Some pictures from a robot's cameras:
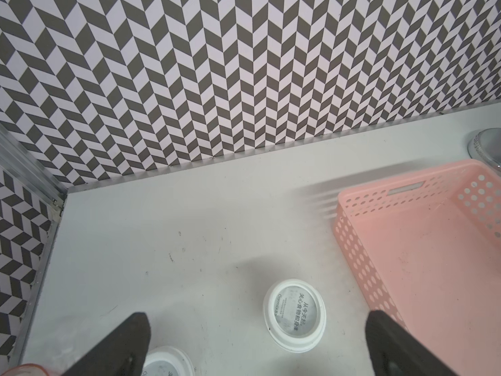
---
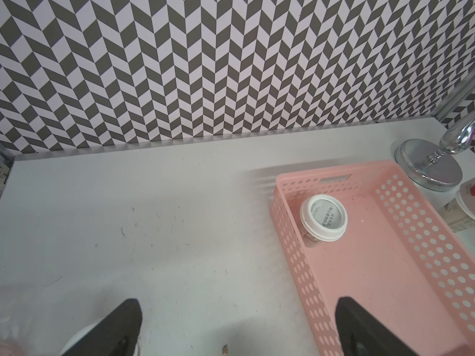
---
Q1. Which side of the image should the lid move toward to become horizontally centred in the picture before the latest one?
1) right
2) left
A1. 1

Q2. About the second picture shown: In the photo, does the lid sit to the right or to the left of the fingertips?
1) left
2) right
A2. 2

